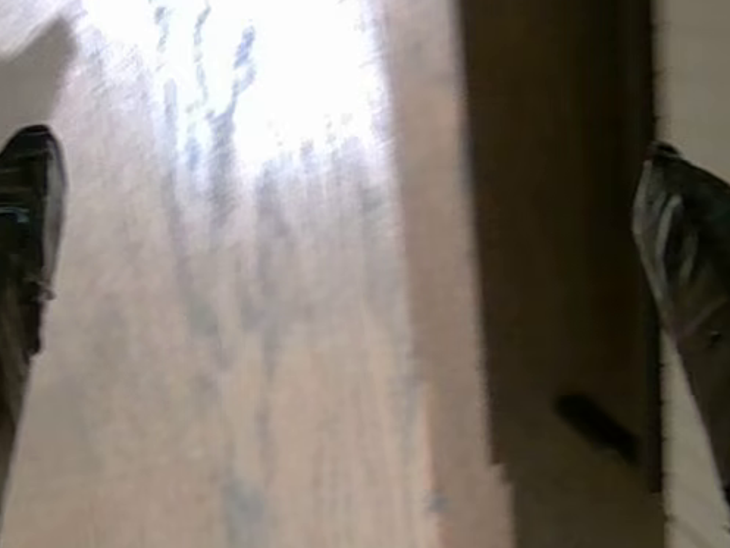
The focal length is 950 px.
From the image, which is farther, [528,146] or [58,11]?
[528,146]

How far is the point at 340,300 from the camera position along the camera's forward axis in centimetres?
55.4

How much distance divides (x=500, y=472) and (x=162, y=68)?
1.098 feet

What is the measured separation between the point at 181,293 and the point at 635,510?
354mm

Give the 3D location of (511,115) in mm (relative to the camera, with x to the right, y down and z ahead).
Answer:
(82, -92, 554)

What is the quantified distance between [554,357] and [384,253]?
0.453 ft

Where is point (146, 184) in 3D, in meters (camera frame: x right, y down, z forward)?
(-0.118, -0.048, 0.498)

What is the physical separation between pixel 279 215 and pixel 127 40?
126 millimetres

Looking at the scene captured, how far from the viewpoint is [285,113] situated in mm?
511

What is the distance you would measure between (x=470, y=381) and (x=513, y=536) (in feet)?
0.399

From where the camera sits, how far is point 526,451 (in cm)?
63.0

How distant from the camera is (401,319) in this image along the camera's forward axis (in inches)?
22.49

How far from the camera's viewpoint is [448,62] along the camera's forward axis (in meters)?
0.532

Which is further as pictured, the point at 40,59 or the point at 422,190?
the point at 422,190

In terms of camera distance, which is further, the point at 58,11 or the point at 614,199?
the point at 614,199

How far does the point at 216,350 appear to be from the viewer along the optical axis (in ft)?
1.772

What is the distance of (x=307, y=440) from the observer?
1.892 feet

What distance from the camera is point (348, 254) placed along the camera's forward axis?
1.796 feet

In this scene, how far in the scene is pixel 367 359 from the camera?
57.3cm

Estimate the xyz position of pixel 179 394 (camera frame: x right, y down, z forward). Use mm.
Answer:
(-107, 69, 541)

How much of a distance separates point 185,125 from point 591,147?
0.794ft
